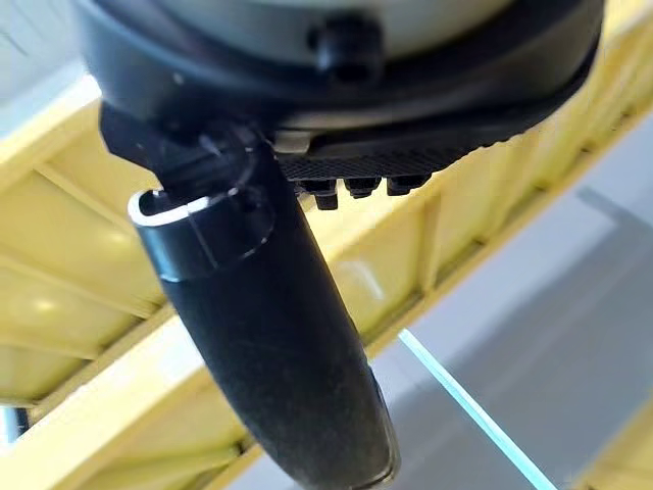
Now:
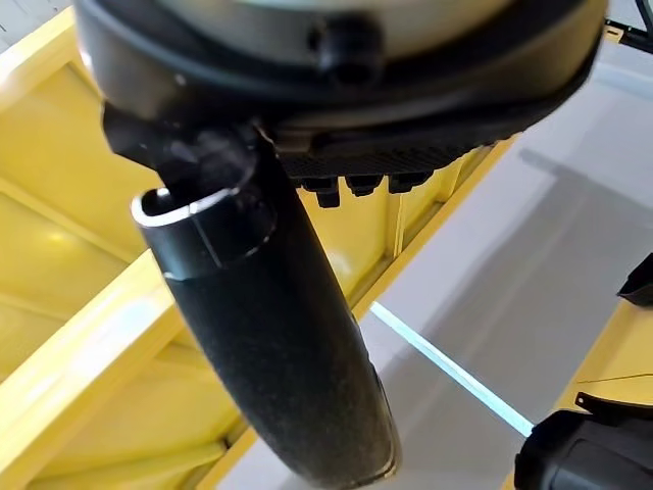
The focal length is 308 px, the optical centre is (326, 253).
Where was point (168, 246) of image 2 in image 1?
on the gripper
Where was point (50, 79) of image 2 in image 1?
hidden
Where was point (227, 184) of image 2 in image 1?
on the gripper
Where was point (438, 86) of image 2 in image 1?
on the gripper
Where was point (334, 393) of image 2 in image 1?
on the gripper
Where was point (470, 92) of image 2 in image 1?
on the gripper
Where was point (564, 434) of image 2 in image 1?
out of view
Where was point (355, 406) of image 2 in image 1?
on the gripper
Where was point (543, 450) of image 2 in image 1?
out of view
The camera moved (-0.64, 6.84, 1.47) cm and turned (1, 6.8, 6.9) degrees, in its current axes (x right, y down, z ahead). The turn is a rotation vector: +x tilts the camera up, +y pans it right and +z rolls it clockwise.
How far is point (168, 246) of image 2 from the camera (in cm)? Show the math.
In image 1: it moves with the camera, so can't triangulate
Estimated depth ≈ 5.5 cm
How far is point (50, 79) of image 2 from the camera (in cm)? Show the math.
In image 1: hidden, so can't triangulate
Estimated depth ≈ 38.3 cm
